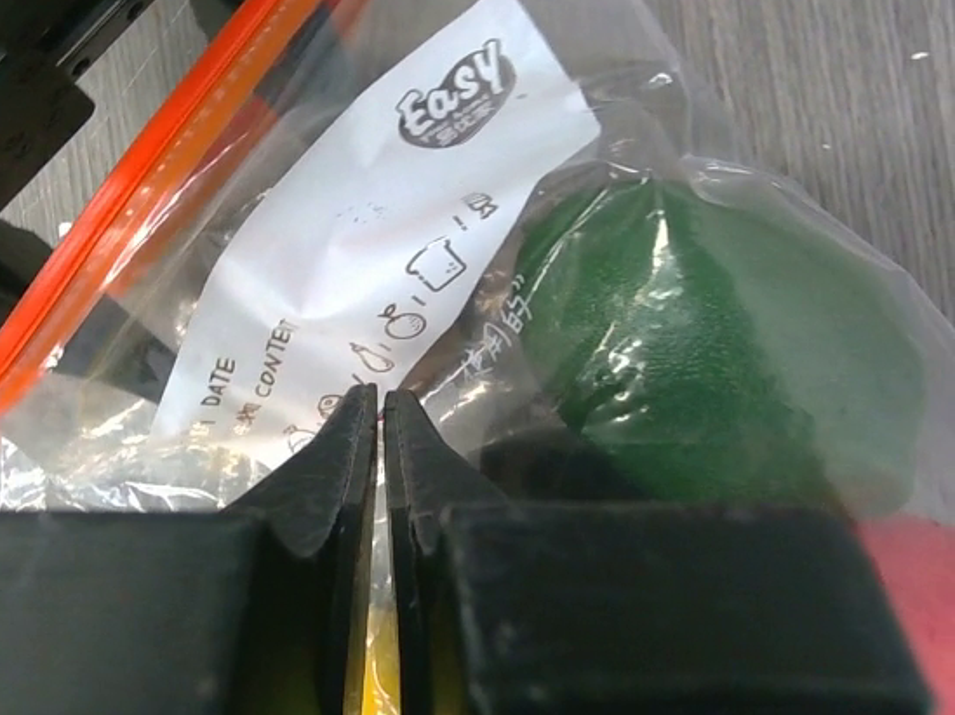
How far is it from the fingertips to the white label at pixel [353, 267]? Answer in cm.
It measures 3.0cm.
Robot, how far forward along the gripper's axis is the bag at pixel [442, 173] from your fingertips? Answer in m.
The bag at pixel [442, 173] is 0.033m ahead.
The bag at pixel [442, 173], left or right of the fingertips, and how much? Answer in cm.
Just about 1.3cm to the right.
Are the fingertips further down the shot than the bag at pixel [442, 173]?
Yes.
